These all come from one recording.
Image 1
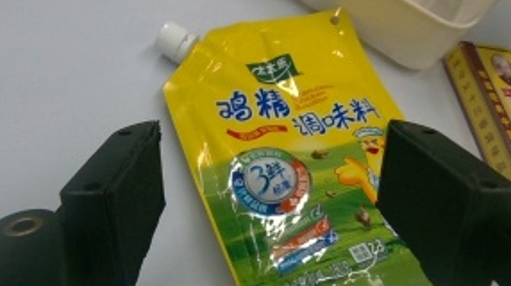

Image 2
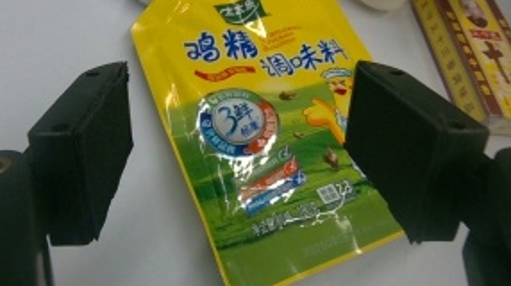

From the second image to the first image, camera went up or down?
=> up
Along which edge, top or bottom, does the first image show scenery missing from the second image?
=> top
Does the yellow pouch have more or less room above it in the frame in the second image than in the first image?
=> less
